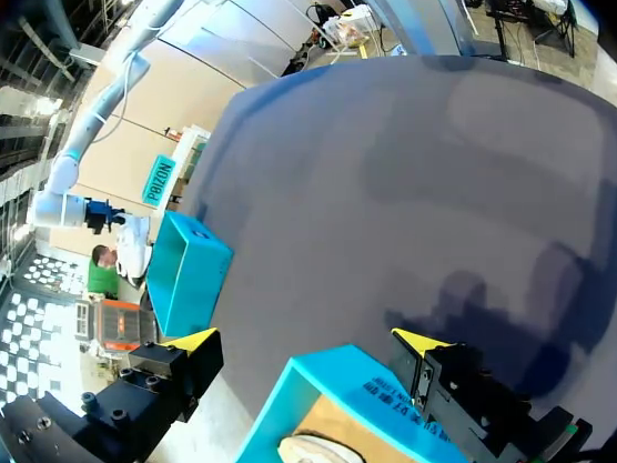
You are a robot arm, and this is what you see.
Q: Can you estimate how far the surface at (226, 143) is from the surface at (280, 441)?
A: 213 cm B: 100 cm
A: B
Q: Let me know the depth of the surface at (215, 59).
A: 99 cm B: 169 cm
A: B
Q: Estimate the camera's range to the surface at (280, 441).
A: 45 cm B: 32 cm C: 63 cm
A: B
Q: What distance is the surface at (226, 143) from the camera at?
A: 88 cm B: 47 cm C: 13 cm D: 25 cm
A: A
